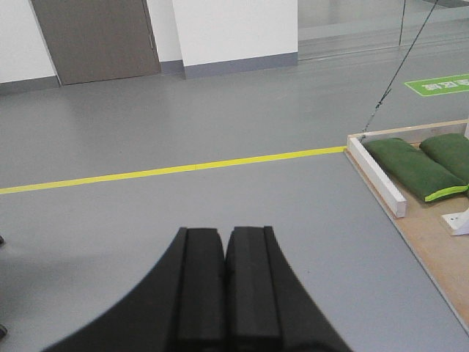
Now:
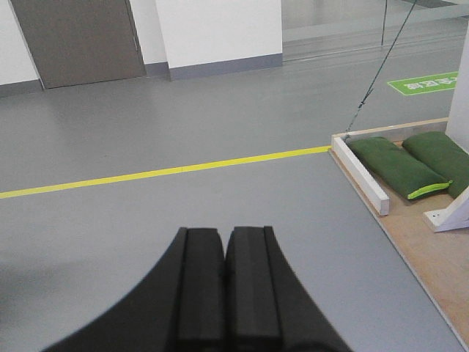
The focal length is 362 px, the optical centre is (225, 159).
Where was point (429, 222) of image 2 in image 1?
[447, 225]
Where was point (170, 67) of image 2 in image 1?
[185, 65]
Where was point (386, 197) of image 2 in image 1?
[403, 199]
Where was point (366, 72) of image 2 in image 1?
[383, 73]
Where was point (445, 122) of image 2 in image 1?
[465, 124]
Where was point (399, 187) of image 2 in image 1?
[416, 189]
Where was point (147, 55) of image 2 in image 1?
[162, 53]
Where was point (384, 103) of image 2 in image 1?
[401, 104]
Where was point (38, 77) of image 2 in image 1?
[55, 73]
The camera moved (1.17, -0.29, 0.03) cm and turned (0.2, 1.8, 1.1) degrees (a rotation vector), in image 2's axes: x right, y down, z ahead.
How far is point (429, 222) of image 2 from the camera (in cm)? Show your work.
Match in image 1: (447, 225)
Lens distortion: small
Corrected for the turn = (447, 225) rotated by (-0.2, -1.8, -1.1) degrees = (433, 221)
Parallax in x = 433 - 429 = 4 px, too small to triangulate
Depth ~ 127.6 cm
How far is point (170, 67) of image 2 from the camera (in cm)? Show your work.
Match in image 1: (185, 65)
Lens distortion: small
Corrected for the turn = (185, 65) rotated by (-0.2, -1.8, -1.1) degrees = (172, 67)
Parallax in x = 172 - 170 = 2 px, too small to triangulate
Depth ~ 302.5 cm
